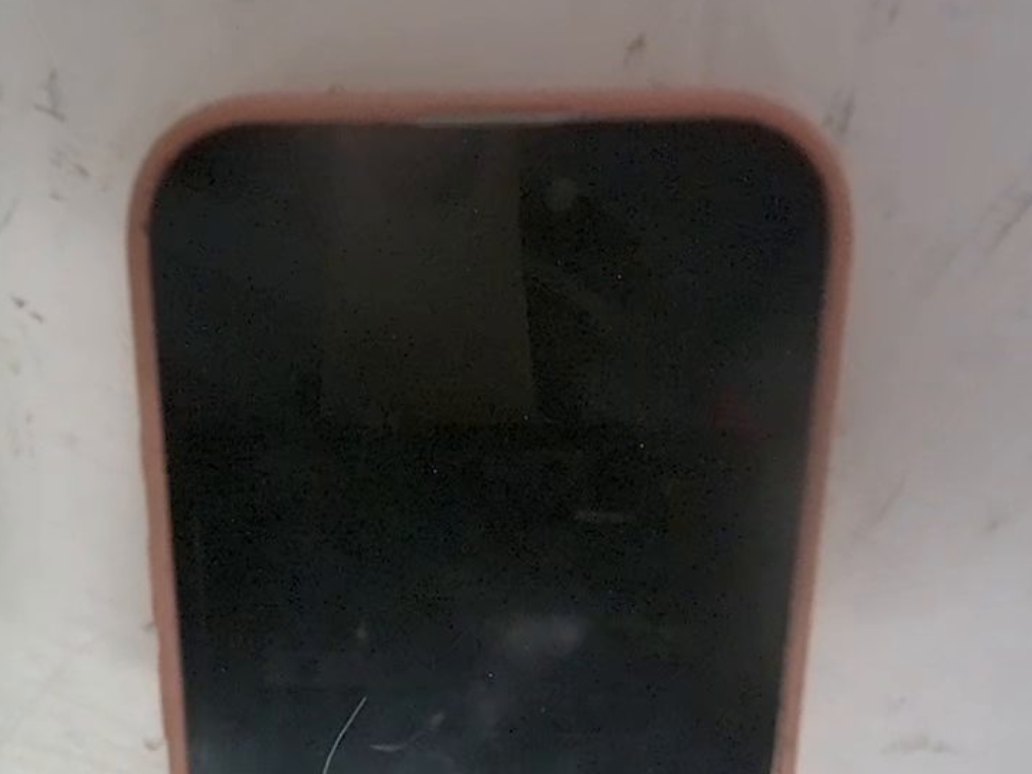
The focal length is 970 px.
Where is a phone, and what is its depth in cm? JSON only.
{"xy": [491, 315], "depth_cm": 10.2}
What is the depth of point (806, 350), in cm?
10.2
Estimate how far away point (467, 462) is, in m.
0.106
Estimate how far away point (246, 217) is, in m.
0.098
